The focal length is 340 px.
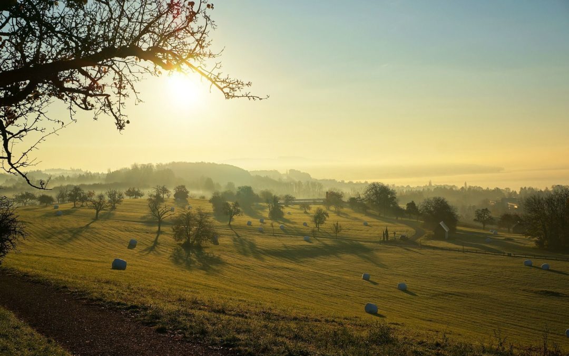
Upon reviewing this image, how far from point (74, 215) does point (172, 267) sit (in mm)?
47064

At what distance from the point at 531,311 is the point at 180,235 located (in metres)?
49.8

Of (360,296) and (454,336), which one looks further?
(360,296)

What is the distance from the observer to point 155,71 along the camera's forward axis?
709 centimetres

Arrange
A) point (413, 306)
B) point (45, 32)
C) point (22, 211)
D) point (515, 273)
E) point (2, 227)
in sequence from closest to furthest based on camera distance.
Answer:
point (45, 32) < point (2, 227) < point (413, 306) < point (515, 273) < point (22, 211)

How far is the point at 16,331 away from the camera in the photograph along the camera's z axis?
977 cm

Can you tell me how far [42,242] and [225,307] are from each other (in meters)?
46.6

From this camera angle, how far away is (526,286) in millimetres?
43594

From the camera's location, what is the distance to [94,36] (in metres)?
6.63

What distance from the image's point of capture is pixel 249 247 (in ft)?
209

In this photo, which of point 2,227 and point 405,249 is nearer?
point 2,227

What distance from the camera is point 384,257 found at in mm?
62094

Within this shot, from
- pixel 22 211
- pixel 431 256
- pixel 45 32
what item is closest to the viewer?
pixel 45 32

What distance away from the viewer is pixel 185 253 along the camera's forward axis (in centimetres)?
5409

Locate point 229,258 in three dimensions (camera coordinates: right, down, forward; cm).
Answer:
(-866, 1272, 5362)

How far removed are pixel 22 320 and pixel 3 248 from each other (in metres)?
9.10

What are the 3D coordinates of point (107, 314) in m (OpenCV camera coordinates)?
(-6.46, 4.97, 12.34)

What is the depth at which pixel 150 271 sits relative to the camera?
31984 mm

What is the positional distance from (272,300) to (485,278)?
37.2 m

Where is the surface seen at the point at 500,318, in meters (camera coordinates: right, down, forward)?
(20.23, 13.11, 31.58)

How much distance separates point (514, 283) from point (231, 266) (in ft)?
126

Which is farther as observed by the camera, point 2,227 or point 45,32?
point 2,227

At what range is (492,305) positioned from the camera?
3597cm
